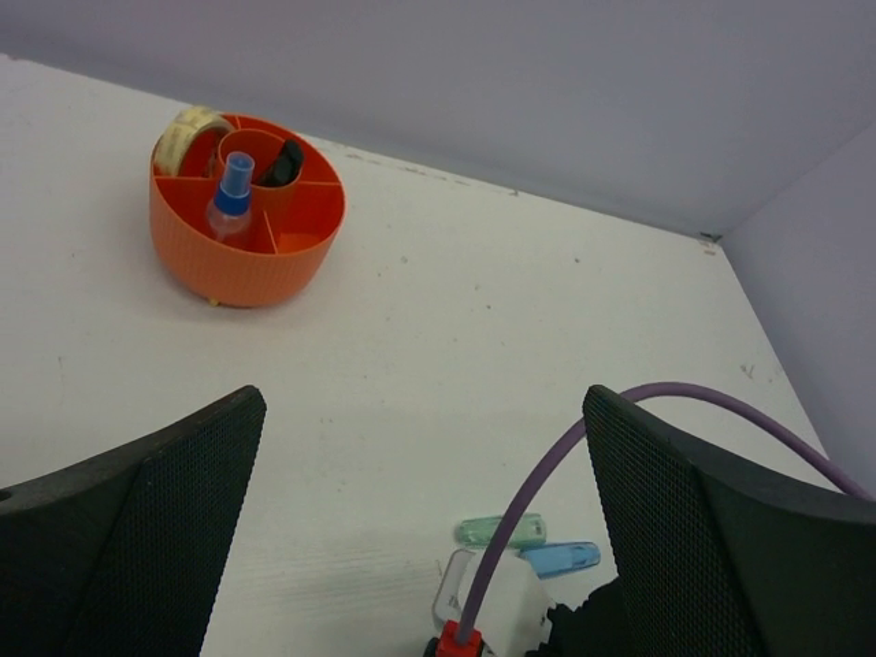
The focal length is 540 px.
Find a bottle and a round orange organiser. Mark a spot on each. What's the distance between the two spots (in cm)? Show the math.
Bottle: pixel (229, 218), depth ≈ 36.8 cm
Round orange organiser: pixel (263, 270), depth ≈ 40.8 cm
Difference in the image plane ≈ 3.3 cm
Depth difference = 40.8 − 36.8 = 4.0 cm
Distance = √(difference in the image plane² + depth difference²) = √(3.3² + 4.0²) = 5.2 cm
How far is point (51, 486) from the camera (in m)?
0.082
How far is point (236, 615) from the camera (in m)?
0.351
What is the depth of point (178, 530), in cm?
10.3
